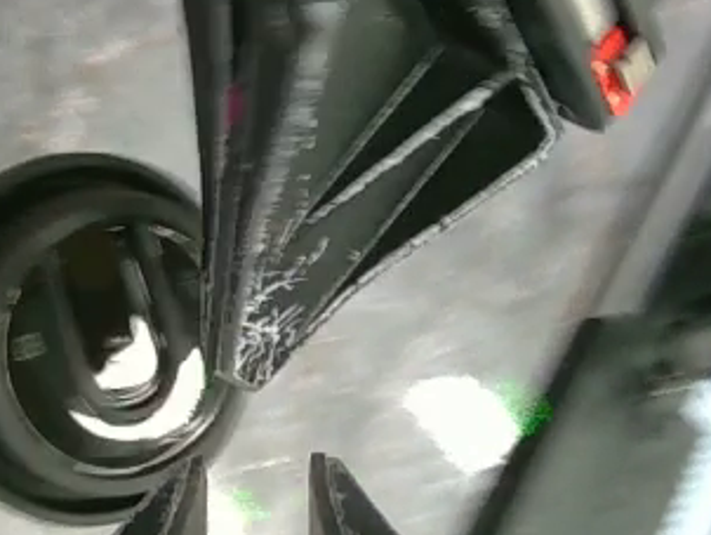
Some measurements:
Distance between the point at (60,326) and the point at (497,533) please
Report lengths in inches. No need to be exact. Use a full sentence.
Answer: The 3D distance between the point at (60,326) and the point at (497,533) comes to 12 inches.
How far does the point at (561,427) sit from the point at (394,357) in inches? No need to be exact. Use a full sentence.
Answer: The estimated distance from the point at (561,427) to the point at (394,357) is 5 inches.
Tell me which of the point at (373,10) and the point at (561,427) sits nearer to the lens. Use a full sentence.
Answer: Looking at the point at (373,10) and the point at (561,427), the camera sits closer to the point at (373,10).
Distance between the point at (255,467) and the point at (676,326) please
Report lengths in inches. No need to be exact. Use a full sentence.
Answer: Measured point to point, the point at (255,467) and the point at (676,326) are 11 inches apart.
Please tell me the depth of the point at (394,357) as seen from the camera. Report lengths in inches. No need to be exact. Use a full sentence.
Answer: The z-distance from the camera to the point at (394,357) is 16 inches.
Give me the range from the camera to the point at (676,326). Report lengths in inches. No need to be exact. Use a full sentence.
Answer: The range from the camera to the point at (676,326) is 21 inches.
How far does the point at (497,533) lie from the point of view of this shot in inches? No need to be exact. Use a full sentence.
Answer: The range from the camera to the point at (497,533) is 17 inches.
